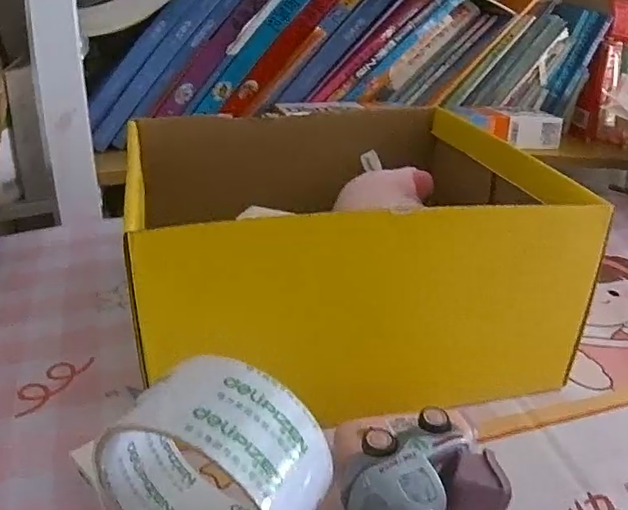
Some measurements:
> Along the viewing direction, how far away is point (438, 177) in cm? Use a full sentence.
The image puts point (438, 177) at a depth of 47.0 cm.
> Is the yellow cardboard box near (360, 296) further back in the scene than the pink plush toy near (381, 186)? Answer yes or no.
No.
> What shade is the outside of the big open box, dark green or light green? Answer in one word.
Yellow
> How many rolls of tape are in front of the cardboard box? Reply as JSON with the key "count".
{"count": 1}
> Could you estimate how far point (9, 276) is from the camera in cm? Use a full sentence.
The estimated depth of point (9, 276) from the camera is 44.4 cm.
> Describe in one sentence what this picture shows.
An open cardboard box with a soft toy inside stands on a patterned tablecloth, with packing tape and a toy vehicle in front of it and a shelf of books behind.
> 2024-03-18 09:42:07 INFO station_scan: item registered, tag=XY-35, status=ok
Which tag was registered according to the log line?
Tag XY-35
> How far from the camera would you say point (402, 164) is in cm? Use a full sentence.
The range from the camera to point (402, 164) is 47.2 cm.
